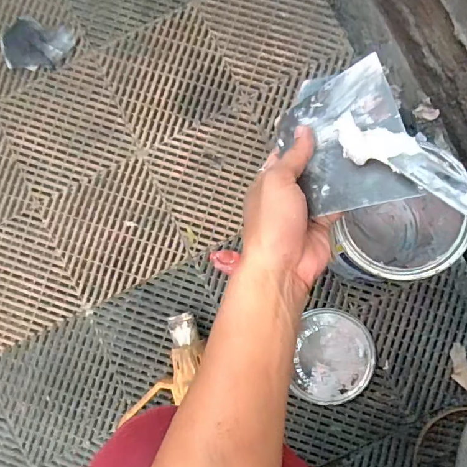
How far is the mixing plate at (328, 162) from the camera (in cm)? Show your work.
Edges: (369, 53), (420, 196)
True span: about 12.4 cm
Span in pixels = sqrt((420 - 369)^2 + (196 - 53)^2) = 152 px
Focal length: about 410 px
Depth = focal length * true span / span in pixels = 410 * 12.4 / 152 = 33.4 cm
